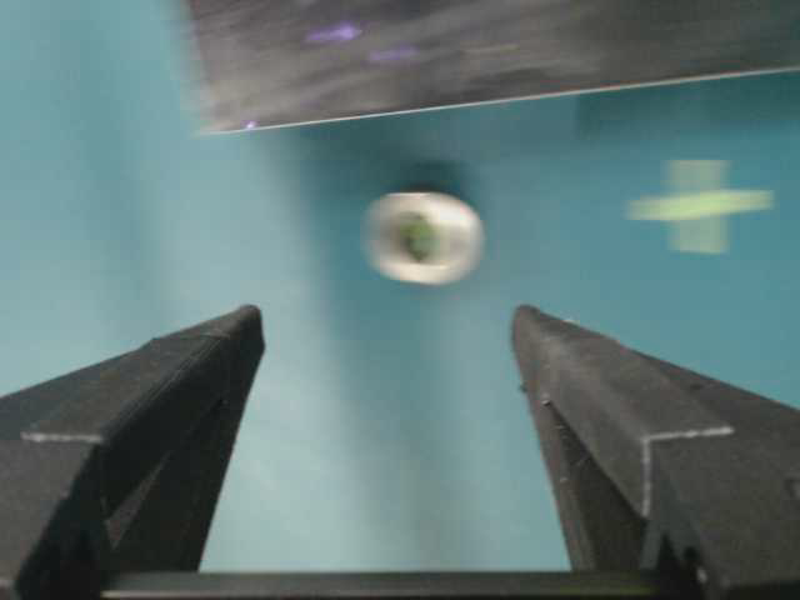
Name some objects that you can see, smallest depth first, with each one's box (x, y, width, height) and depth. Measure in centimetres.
- black flat panel: [188, 0, 612, 130]; 18.0 cm
- yellow tape cross: [628, 160, 144, 94]; 21.1 cm
- small white round object: [366, 192, 118, 93]; 21.9 cm

